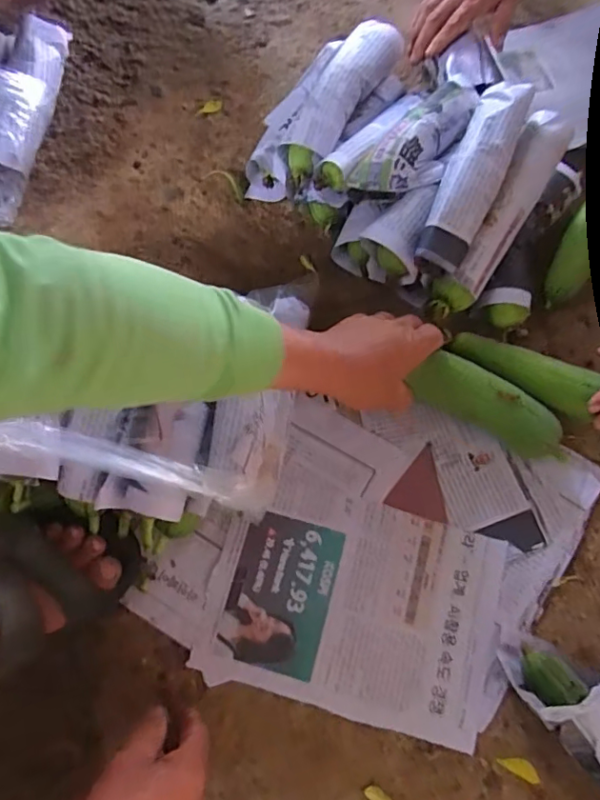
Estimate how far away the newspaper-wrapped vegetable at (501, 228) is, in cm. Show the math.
Edge pixels: (558, 116), (439, 319)
Physical size ≈ 24.3 cm
Size in the image = √((558 - 439)² + (319 - 116)²) = 235 px
Focal length ≈ 540 px
Distance = focal length · physical size / size in the image = 540 · 24.3 / 235 = 55.8 cm
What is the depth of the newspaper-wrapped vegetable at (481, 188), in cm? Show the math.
Edge pixels: (510, 85), (432, 268)
Physical size ≈ 19.7 cm
Size in the image = √((510 - 432)² + (268 - 85)²) = 199 px
Distance = focal length · physical size / size in the image = 540 · 19.7 / 199 = 53.5 cm
